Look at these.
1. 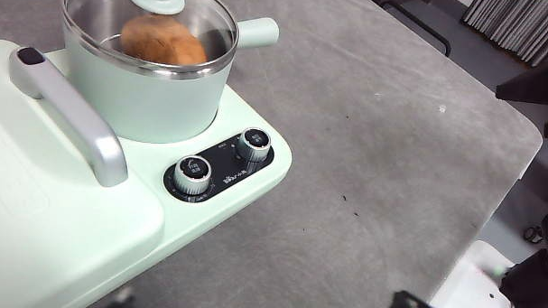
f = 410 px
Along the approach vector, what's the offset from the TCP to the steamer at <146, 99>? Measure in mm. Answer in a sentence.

The fingertips would draw even with the steamer at <146, 99> after a forward move of 264 mm.

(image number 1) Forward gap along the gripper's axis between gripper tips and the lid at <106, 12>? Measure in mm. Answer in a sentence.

Along the gripper's pointing direction, the lid at <106, 12> lies ahead of the fingertips by 319 mm.

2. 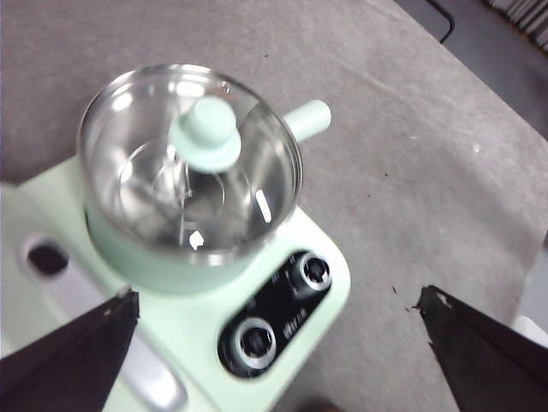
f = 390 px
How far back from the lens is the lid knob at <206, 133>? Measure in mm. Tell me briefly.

The depth of the lid knob at <206, 133> is 246 mm.

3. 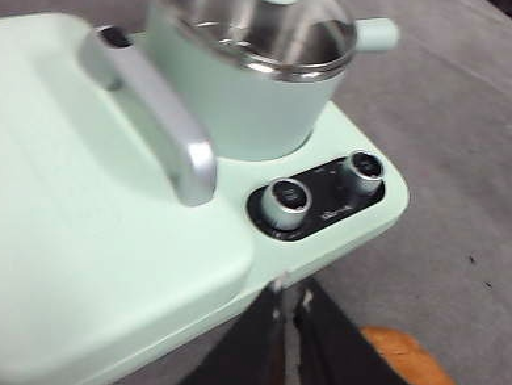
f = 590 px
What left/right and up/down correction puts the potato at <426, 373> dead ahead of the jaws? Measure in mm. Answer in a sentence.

The alignment correction needed for the potato at <426, 373> in the end effector's frame is 85 mm to the right and 194 mm down.

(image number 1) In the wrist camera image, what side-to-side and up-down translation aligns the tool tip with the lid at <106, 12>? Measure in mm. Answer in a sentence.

For a straight-on approach to the lid at <106, 12>, shift the end effector 149 mm to the left and 107 mm up.

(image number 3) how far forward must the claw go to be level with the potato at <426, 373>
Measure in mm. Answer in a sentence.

Moving straight along its axis, the tool tip reaches the level of the potato at <426, 373> after 205 mm.

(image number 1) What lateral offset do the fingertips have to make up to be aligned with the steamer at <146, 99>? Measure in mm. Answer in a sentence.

The lateral offset of the steamer at <146, 99> from the gripper fingertips is 105 mm to the left.

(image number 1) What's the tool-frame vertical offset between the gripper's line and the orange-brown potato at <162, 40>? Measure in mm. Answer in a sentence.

In the wrist view, the vertical jog that puts the tool tip in line with the orange-brown potato at <162, 40> is 81 mm up.

